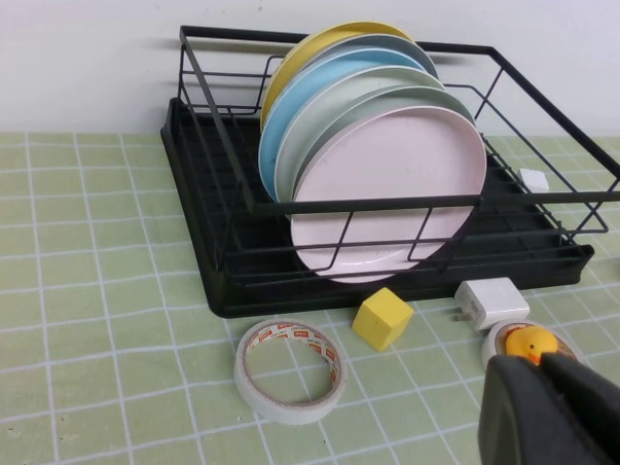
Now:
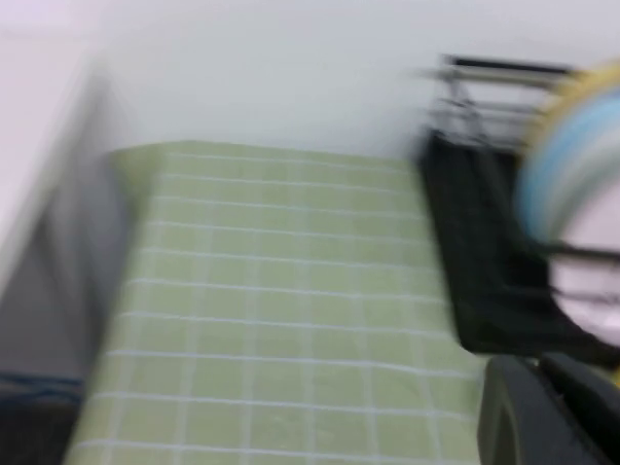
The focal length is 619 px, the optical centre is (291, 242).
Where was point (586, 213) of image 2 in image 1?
[307, 167]
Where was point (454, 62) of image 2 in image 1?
[178, 28]
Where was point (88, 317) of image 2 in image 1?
out of view
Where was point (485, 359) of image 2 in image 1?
[238, 321]
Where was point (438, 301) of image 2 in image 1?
[189, 273]
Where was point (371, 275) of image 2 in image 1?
[117, 258]
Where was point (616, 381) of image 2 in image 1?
[357, 319]
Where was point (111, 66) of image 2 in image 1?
out of view
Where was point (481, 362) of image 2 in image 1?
[234, 324]
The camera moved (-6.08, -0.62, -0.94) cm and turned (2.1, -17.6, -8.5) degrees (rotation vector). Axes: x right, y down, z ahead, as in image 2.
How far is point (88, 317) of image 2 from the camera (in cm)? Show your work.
Match in image 1: out of view, so can't triangulate
Depth ≈ 102.9 cm
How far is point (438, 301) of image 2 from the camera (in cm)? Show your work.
Match in image 1: (189, 273)
Lens distortion: small
Without the rotation = (189, 273) rotated by (-2.1, 17.6, 8.5) degrees = (375, 294)
Parallax in x = 375 − 438 = -63 px
Pixels from centre = 375 − 291 = 84 px
Depth = (focal length × move right − pixels from centre × move ahead) / parallax = (619 × (-6.08) − 84 × (-0.94)) / (-63) = (-3763.52 − (-78.96)) / (-63) = -3684.56 / (-63) = 58.5 cm
